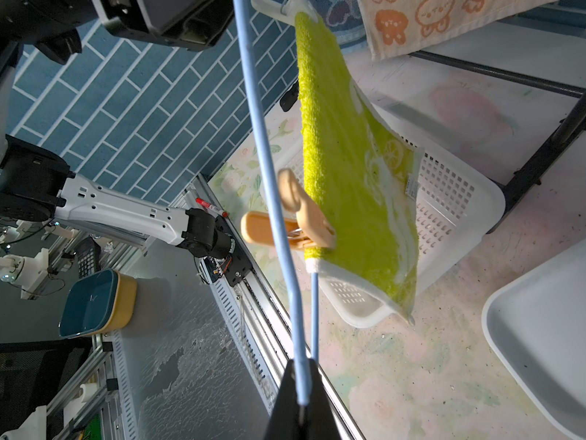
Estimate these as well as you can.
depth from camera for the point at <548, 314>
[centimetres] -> Around 32.6 cm
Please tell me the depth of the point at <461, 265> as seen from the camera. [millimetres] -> Around 394 mm
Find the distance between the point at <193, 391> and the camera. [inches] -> Around 21.6 in
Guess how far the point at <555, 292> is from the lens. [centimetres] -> Around 33.0 cm
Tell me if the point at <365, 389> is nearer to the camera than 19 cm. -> Nope
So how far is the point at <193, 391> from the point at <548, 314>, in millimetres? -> Around 658 mm
